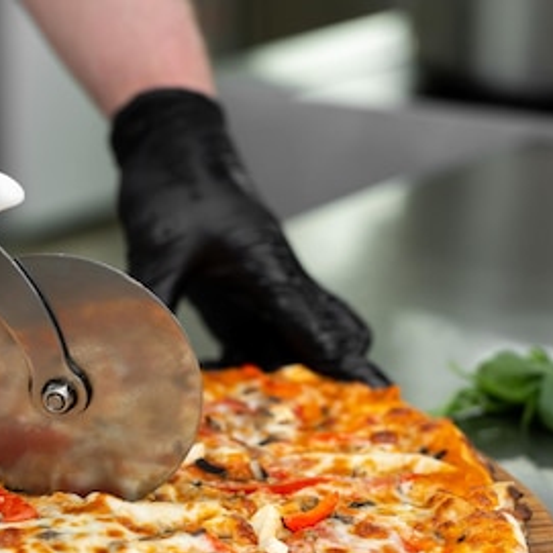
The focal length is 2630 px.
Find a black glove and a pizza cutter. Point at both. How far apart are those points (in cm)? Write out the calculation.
Black glove: pixel (223, 243), depth ≈ 119.5 cm
Pizza cutter: pixel (17, 352), depth ≈ 101.1 cm
Difference across the image ≈ 10.4 cm
Depth difference = 119.5 - 101.1 = 18.4 cm
Straight-line distance = √(difference across the image² + depth difference²) = √(10.4² + 18.4²) = 21.1 cm
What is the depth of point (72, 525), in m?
0.978
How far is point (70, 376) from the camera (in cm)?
100.7
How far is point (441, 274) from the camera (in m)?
1.426
